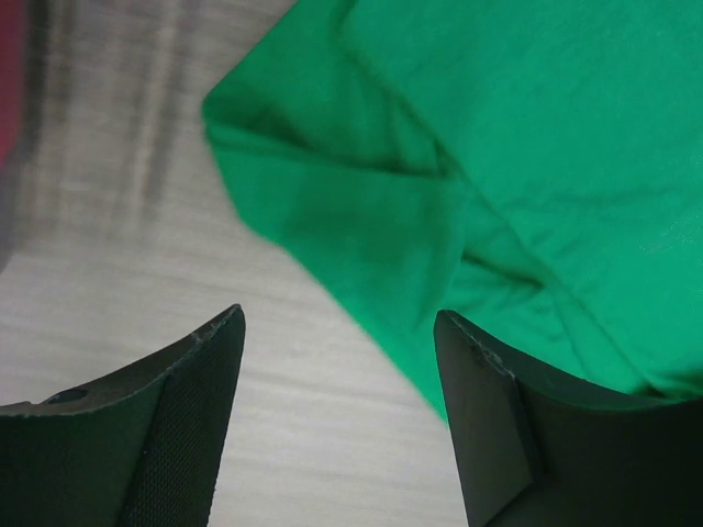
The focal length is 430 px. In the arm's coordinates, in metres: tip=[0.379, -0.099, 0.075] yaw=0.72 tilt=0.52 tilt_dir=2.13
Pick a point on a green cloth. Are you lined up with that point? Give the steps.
Green cloth: pixel (489, 159)
Spot straight below the gripper: (333, 262)
Error right in the image ≈ 0.069 m
Error up in the image ≈ 0.047 m
Image right, in the arm's axes = (cos(yaw), sin(yaw)) = (cos(0.72), sin(0.72)) = (0.752, 0.659)
Image up, in the arm's axes = (-sin(yaw), cos(yaw)) = (-0.659, 0.752)
Move = error right × image right + error up × image up = 0.069 × (0.752, 0.659) + 0.047 × (-0.659, 0.752) = (0.021, 0.081) m
Goal = tip + move = (0.379, -0.099) + (0.021, 0.081) = (0.400, -0.018) m
Distance to move = √(0.021² + 0.081²) = 0.084 m
Lined up (within 0.02 m)? 0.084 ≥ 0.02, so no
